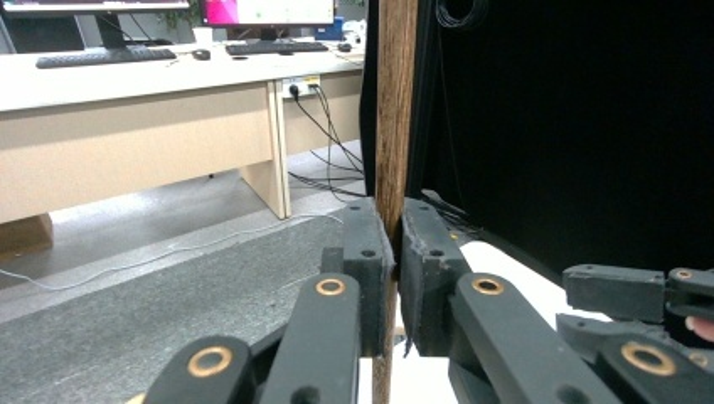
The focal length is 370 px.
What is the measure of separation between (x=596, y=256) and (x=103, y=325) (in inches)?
63.27

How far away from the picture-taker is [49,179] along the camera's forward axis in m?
1.177

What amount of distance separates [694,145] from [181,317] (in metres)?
1.545

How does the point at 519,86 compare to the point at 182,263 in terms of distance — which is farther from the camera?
the point at 182,263

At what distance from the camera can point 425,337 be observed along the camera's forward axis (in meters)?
0.081

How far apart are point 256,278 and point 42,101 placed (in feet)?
2.885

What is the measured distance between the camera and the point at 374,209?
10.5 cm

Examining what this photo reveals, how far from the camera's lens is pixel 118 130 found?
122.3cm

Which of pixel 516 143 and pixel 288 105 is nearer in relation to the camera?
pixel 516 143

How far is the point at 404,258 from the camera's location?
3.59 inches

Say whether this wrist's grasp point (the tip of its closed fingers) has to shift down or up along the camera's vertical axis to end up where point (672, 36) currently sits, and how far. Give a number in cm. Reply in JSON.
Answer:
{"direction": "up", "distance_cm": 38.2}

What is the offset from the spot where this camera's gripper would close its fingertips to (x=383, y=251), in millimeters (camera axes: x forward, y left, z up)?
(-30, 4, -5)

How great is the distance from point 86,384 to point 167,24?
3.931m

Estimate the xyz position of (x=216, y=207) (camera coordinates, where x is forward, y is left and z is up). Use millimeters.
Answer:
(1886, 716, -30)

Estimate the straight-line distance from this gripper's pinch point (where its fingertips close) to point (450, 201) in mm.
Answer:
1507

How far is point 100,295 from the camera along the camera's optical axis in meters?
1.338

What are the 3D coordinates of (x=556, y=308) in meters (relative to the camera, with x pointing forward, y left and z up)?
(0.459, -0.257, -0.136)

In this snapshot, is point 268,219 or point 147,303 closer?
point 147,303

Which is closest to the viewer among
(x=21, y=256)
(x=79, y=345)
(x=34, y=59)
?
(x=79, y=345)

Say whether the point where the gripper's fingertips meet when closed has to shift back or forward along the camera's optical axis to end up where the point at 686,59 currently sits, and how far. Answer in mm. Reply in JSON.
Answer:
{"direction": "forward", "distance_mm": 698}

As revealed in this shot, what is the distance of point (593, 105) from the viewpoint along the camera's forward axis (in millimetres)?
985

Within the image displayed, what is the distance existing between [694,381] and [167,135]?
149.0cm

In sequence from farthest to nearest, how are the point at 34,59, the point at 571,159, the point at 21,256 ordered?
the point at 21,256 → the point at 34,59 → the point at 571,159

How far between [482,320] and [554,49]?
119.3 cm

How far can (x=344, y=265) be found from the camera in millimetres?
78

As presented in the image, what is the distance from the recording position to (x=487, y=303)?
6.4 centimetres

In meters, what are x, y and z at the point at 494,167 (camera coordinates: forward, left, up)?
(1.326, -0.510, 0.126)
